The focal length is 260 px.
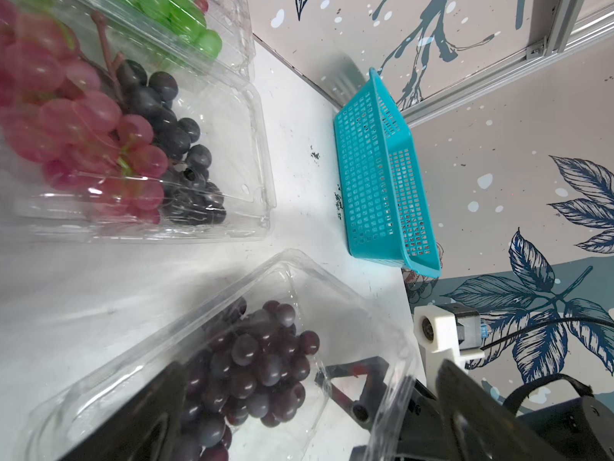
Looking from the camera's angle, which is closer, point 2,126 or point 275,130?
point 2,126

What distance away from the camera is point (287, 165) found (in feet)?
1.205

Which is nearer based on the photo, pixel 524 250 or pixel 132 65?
pixel 132 65

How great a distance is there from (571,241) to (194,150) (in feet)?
2.292

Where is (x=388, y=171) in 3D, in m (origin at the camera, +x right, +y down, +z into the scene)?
(0.130, -0.087, 0.408)

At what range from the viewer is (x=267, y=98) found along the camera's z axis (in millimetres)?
364

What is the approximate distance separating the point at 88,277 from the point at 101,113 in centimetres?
9.6

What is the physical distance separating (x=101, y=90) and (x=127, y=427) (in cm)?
14.8

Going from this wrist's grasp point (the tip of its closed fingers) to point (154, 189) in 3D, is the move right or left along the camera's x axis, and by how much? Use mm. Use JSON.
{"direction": "left", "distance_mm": 93}

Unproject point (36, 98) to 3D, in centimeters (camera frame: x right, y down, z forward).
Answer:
(-12.2, -5.6, 11.6)

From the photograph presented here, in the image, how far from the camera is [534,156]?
55.8 centimetres

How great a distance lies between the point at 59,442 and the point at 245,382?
9.6 cm

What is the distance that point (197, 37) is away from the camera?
0.200m

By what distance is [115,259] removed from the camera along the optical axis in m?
0.177

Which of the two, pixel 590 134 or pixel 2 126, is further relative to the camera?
pixel 590 134

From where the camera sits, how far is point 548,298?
0.536 metres

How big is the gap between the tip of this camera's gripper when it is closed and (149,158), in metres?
0.140

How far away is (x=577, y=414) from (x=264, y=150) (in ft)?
1.211

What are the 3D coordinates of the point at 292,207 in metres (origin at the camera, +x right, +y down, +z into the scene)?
(-0.020, -0.030, 0.354)

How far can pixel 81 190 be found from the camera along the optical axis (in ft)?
0.434

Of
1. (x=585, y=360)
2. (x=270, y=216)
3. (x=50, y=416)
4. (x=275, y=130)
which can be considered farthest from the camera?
(x=585, y=360)

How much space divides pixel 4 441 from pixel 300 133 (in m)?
0.401

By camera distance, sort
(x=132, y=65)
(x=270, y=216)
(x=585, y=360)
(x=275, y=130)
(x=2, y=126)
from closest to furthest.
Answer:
(x=2, y=126) → (x=132, y=65) → (x=270, y=216) → (x=275, y=130) → (x=585, y=360)

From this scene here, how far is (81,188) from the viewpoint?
0.433 ft

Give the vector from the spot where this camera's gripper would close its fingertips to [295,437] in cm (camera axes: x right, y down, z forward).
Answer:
(-1.3, 15.0, 17.3)

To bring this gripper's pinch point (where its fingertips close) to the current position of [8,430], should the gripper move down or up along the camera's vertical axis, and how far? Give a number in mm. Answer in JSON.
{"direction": "down", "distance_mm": 41}

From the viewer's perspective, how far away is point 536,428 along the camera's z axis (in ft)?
0.692
